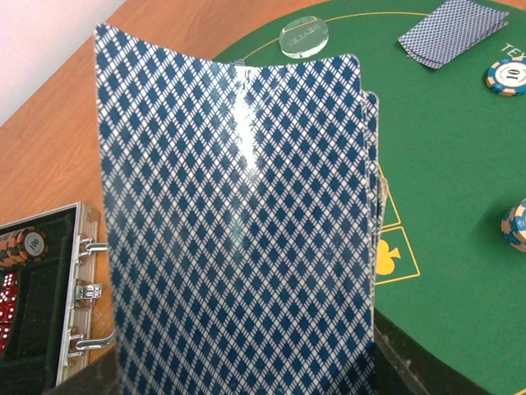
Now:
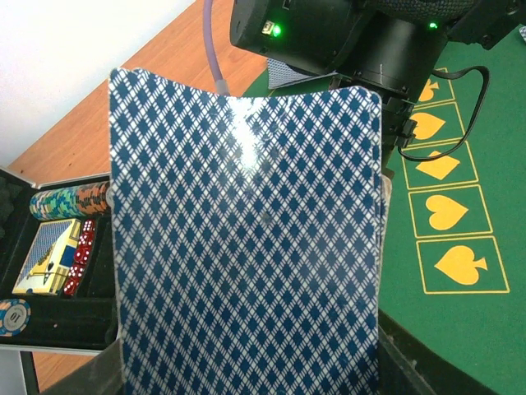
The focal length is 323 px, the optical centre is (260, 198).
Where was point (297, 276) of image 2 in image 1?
moved
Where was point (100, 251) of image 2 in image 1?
[27, 304]
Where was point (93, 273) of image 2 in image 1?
[21, 330]
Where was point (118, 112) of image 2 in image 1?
moved
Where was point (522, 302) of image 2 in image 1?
[430, 281]
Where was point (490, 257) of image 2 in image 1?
[401, 246]
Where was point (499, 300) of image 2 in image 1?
[412, 284]
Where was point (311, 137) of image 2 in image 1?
moved
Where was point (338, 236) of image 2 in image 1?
moved
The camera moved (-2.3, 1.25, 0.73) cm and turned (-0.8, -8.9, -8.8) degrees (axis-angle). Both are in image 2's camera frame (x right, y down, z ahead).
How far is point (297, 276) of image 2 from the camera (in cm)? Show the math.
In image 1: it moved, so can't triangulate
Depth by eye ≈ 6.6 cm
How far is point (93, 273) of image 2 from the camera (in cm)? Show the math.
In image 1: (21, 330)
Lens distortion: small
Corrected for the turn = (21, 330) rotated by (0.8, 8.9, 8.8) degrees = (77, 282)
Disparity in x = 77 - 93 = -16 px
Pixels from centre = 77 - 260 = -183 px
Depth = (focal length * move right - pixels from centre * move ahead) / disparity = (323 * (-2.3) - (-183) * 0.73) / (-16) = (-742.9 - (-133.59)) / (-16) = -609.31 / (-16) = 38.1 cm
